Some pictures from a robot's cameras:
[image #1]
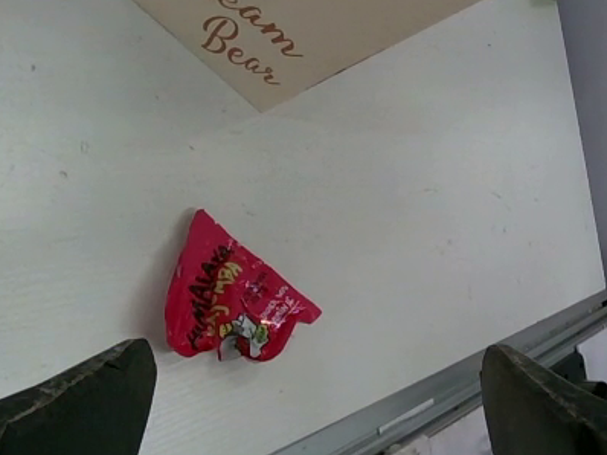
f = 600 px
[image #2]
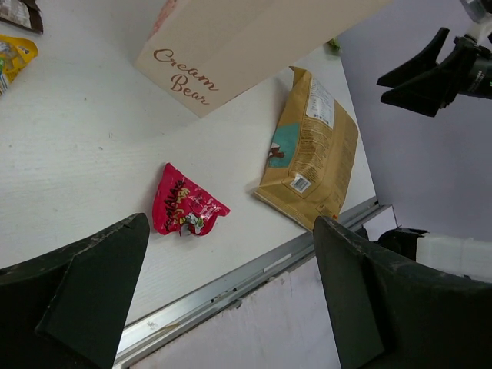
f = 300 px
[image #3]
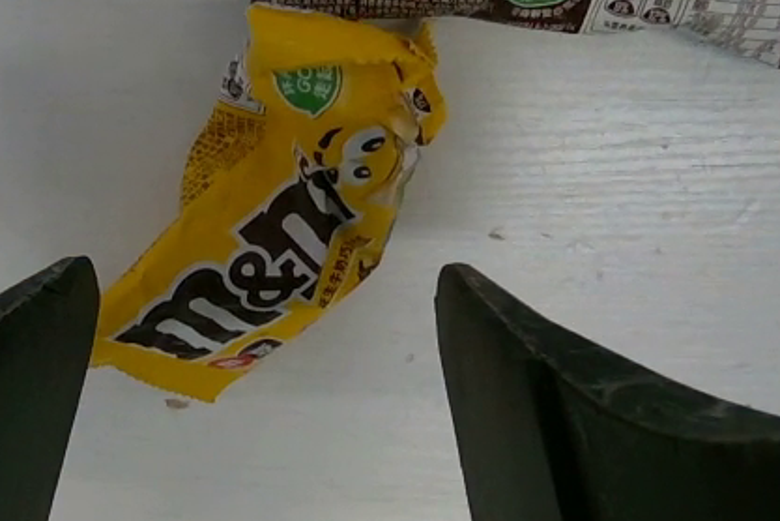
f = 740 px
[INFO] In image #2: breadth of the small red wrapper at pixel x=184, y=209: 0.08m
